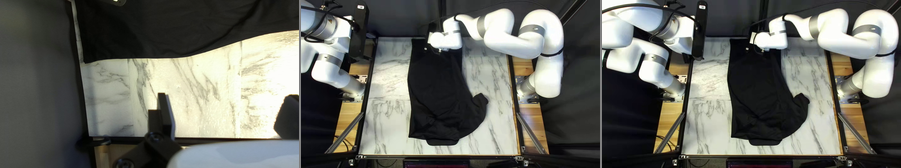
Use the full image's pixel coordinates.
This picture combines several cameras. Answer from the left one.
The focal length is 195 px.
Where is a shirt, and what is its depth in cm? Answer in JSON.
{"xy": [169, 28], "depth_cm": 52.6}
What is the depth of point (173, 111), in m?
0.57
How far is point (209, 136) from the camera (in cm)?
56.2
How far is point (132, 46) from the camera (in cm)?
55.4
